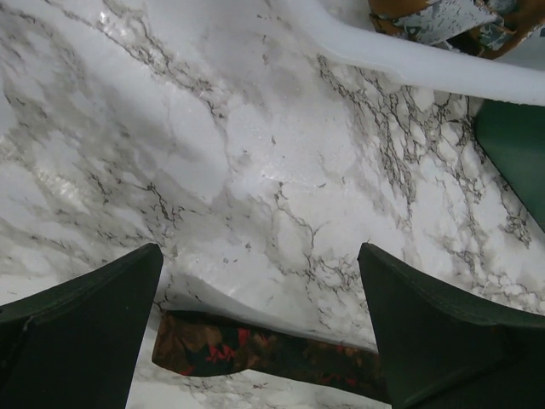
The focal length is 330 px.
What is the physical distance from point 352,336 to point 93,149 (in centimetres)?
27.6

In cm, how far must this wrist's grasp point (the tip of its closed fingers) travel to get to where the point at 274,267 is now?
12.6

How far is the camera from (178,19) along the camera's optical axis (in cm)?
19.8

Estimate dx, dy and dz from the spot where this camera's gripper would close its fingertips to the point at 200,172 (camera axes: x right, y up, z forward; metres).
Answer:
(-0.044, 0.043, 0.079)

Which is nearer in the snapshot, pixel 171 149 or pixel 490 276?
pixel 171 149

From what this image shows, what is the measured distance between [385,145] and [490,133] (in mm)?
104

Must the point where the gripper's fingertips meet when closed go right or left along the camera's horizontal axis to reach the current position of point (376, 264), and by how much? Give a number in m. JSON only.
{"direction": "right", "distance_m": 0.045}

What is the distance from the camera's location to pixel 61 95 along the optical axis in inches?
7.36

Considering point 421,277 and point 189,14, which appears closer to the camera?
point 421,277

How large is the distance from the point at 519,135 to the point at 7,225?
0.37 metres

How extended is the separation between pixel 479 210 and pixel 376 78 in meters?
0.19

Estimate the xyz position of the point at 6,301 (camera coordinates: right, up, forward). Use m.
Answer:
(-0.167, -0.058, 0.205)

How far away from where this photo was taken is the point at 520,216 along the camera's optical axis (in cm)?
37.4

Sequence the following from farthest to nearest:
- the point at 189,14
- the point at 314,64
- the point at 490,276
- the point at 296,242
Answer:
1. the point at 490,276
2. the point at 296,242
3. the point at 314,64
4. the point at 189,14

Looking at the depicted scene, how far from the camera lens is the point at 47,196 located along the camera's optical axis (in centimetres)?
19.8

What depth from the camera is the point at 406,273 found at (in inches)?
4.14

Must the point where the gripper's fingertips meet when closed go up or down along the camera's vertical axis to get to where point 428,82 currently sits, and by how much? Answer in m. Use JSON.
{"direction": "up", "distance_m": 0.076}

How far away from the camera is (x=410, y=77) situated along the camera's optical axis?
0.477 ft

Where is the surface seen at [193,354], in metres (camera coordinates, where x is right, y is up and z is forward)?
(-0.052, -0.094, 0.213)

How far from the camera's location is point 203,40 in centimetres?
20.6

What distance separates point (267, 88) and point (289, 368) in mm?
226

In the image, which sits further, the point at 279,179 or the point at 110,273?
the point at 279,179

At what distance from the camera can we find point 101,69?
0.625ft

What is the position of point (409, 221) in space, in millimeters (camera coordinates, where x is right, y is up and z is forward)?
(126, -12, 312)

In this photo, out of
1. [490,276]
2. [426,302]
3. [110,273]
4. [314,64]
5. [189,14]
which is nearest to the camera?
[426,302]

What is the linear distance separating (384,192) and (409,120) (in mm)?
64

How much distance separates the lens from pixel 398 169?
0.954 feet
